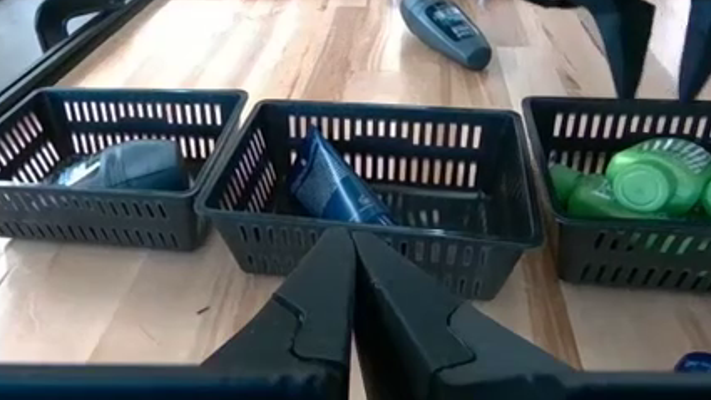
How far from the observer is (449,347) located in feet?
0.213

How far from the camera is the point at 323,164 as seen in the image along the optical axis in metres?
0.317

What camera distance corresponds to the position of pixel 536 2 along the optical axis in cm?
39.8

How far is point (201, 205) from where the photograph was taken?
0.260 meters

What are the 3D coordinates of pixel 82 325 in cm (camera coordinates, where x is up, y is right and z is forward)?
(-6.4, -14.0, 26.8)

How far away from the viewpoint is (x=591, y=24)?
0.568m

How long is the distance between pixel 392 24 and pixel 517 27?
0.422 feet

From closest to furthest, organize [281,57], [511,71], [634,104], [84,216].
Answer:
1. [84,216]
2. [634,104]
3. [511,71]
4. [281,57]

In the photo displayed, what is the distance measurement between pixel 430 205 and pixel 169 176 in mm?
159

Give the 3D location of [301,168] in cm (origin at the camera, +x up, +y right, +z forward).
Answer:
(2.0, -3.4, 33.7)

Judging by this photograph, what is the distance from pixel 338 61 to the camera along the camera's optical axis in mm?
515

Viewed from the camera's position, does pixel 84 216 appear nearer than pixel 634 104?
Yes

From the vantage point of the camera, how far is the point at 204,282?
292 millimetres

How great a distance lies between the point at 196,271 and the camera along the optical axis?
29.8cm

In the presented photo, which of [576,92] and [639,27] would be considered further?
[576,92]

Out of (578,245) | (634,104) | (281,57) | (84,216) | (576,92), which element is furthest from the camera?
(281,57)

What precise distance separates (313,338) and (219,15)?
24.75 inches

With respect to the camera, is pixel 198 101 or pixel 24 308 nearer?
pixel 24 308

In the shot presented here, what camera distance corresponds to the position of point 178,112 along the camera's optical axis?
1.174ft

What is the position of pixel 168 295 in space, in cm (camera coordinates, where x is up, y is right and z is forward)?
(-5.1, -10.1, 28.5)

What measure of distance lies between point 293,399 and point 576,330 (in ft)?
0.851

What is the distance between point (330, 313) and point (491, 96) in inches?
16.04

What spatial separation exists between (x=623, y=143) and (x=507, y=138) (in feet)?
0.244
